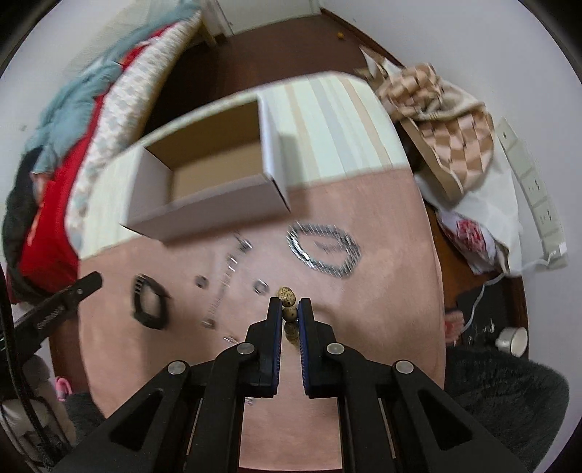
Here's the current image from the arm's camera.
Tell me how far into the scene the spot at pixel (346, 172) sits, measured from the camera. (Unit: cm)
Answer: Around 23.1 centimetres.
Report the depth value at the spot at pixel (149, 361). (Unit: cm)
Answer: Around 22.3 centimetres.
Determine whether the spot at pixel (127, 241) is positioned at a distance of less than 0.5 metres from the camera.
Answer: Yes.
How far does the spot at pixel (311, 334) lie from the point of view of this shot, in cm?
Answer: Around 8.6 centimetres.
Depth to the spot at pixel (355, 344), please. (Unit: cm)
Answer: Around 18.6 centimetres.
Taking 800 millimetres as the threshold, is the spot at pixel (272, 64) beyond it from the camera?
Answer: Yes.
